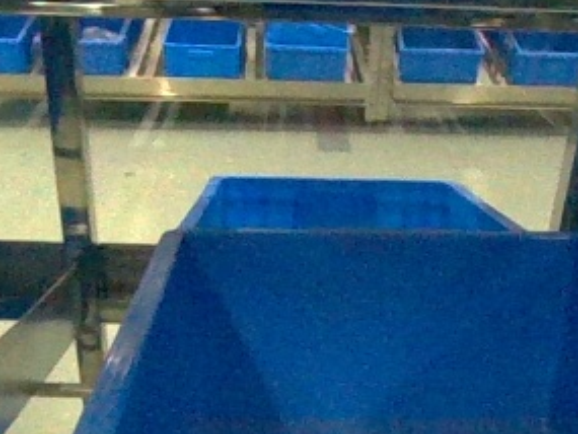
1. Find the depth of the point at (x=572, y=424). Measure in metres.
~0.640 m
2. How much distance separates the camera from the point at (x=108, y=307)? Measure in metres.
~1.092 m
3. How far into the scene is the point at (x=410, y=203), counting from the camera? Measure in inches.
~42.2 in
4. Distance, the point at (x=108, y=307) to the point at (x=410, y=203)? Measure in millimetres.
~426 mm
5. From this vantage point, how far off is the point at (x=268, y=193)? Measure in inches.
~42.0 in
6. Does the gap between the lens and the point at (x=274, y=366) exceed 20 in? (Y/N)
Y
